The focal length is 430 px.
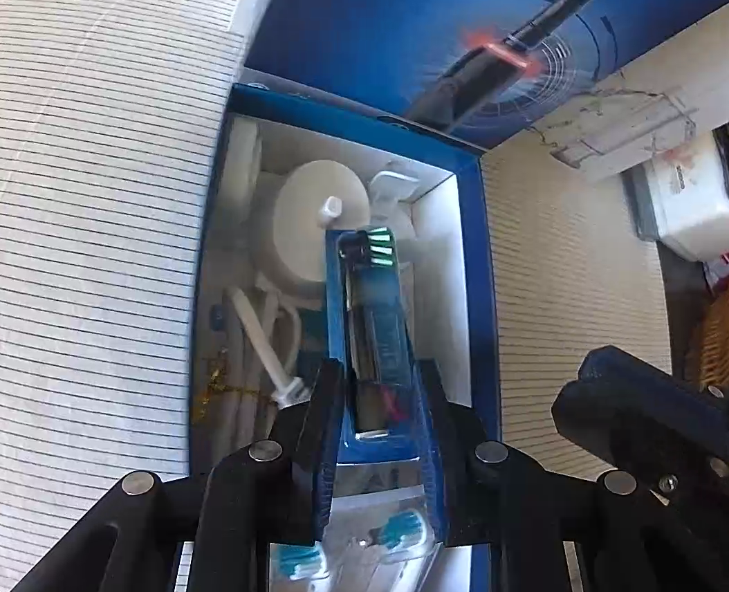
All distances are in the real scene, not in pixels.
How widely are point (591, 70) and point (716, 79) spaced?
0.146 m

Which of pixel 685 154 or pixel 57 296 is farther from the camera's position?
pixel 685 154

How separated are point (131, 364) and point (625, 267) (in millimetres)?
352

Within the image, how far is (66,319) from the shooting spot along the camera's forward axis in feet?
0.433

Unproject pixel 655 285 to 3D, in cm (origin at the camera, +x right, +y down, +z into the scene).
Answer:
(27.0, -0.4, 33.1)

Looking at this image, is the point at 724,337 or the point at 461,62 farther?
the point at 724,337

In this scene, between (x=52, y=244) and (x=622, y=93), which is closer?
(x=52, y=244)

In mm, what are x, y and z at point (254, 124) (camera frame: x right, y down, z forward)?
(-38, -58, 135)

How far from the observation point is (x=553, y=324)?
0.249 meters

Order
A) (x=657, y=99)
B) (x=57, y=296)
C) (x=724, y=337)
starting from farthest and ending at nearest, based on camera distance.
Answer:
(x=724, y=337)
(x=657, y=99)
(x=57, y=296)

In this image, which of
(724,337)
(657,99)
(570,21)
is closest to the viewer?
(570,21)

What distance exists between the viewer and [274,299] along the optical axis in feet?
0.526

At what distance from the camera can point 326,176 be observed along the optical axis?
6.44 inches

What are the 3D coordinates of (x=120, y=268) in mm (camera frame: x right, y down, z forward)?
(-94, -9, 145)

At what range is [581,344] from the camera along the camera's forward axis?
0.849 ft

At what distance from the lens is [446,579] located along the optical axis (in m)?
0.159

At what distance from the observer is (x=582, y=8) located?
8.9cm

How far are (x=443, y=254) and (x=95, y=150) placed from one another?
0.164 m

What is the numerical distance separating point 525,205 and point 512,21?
6.75 inches

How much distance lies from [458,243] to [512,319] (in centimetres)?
7.2

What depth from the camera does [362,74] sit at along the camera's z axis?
0.128 meters

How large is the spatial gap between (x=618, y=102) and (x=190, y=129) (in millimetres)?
240

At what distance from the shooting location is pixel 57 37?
0.457 ft
